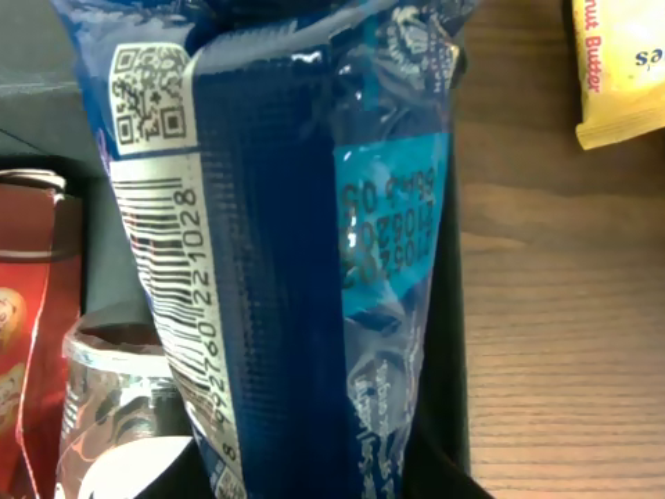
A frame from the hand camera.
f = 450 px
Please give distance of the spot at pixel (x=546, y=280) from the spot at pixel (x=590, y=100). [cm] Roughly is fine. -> 7
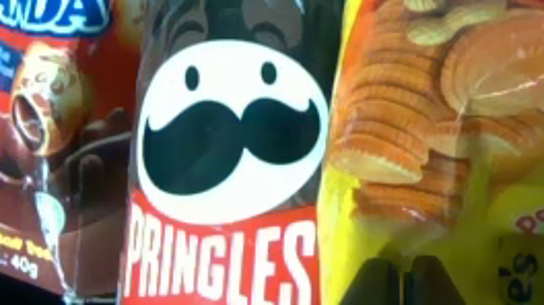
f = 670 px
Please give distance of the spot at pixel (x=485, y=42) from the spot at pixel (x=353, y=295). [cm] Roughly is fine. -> 4
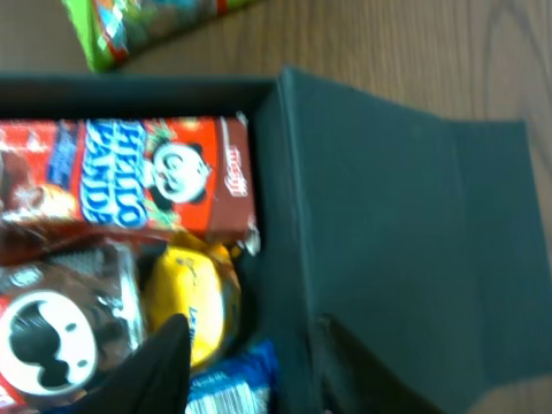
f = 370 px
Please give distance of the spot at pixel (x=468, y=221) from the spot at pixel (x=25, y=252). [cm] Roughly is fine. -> 28
